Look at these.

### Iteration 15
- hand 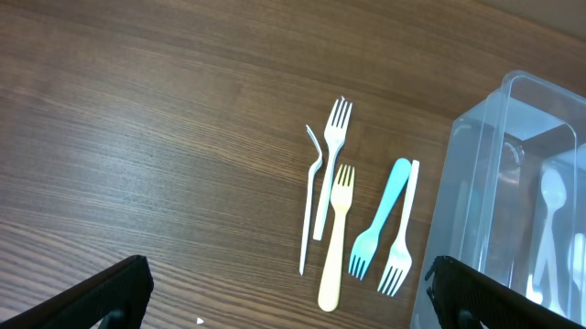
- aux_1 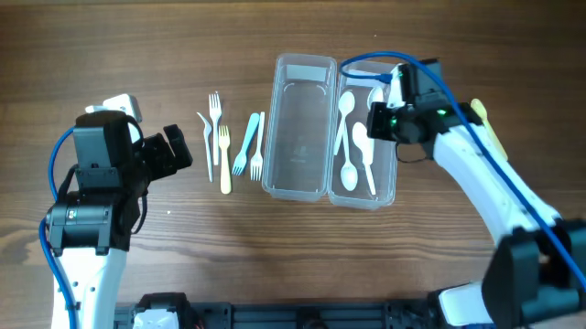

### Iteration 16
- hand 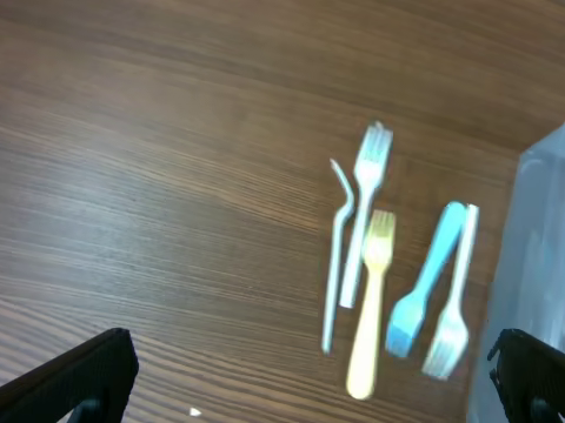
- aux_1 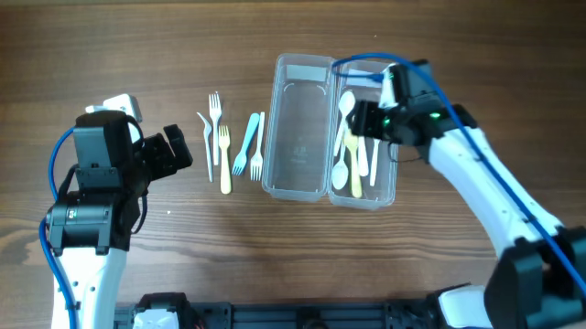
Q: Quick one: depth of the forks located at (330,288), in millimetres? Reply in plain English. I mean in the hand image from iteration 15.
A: Maybe 313 millimeters.
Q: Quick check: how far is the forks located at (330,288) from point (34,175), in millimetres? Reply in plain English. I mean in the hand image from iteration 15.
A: Best guess: 328 millimeters.
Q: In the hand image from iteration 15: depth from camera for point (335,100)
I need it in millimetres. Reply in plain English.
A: Roughly 384 millimeters.
